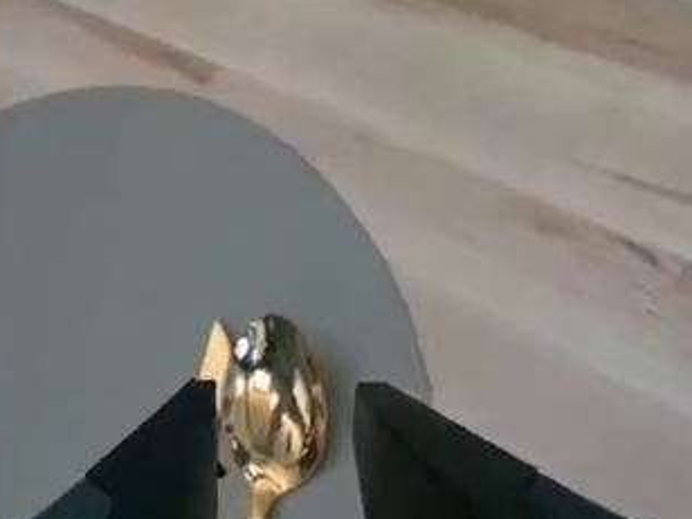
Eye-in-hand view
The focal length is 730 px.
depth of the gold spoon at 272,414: 252 mm
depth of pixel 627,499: 235 mm
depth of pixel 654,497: 234 mm
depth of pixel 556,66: 289 mm
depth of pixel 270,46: 332 mm
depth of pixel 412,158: 294 mm
